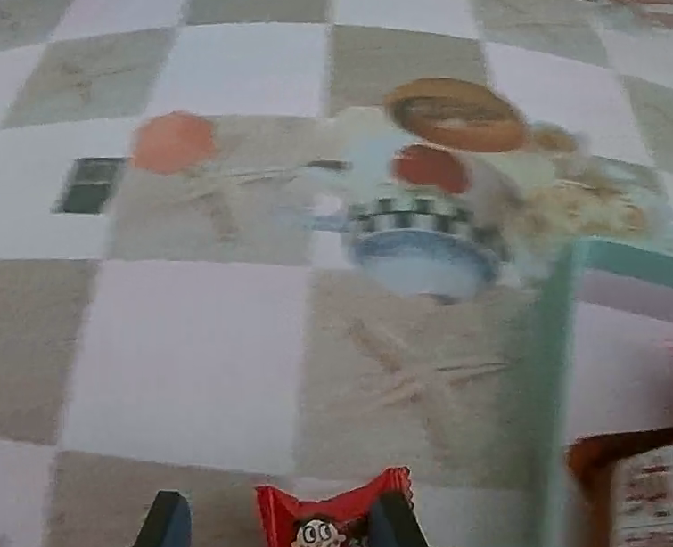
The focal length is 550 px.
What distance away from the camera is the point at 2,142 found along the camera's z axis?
0.623ft

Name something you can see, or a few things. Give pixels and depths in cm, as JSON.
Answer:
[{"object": "teal tray", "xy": [563, 357], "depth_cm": 12.1}, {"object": "small red candy", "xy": [322, 540], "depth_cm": 10.4}]

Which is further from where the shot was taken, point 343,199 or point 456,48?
point 456,48

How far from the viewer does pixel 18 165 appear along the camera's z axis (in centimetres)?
18.3

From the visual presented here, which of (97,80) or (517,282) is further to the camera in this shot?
(97,80)

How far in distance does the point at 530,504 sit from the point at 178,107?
0.179 metres

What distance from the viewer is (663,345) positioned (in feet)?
0.493

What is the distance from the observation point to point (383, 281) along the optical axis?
0.162 m

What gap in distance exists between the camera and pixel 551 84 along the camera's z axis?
0.696 ft

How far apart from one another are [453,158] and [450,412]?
0.089 metres

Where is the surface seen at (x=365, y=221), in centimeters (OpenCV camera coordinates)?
(0.9, -1.6, 17.2)

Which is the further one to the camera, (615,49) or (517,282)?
(615,49)

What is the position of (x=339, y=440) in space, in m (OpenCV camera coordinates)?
(0.001, 0.043, 0.138)

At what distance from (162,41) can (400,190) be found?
12.8 cm

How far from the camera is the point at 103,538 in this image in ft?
0.399

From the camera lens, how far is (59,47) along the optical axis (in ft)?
0.723

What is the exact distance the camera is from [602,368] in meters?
0.147
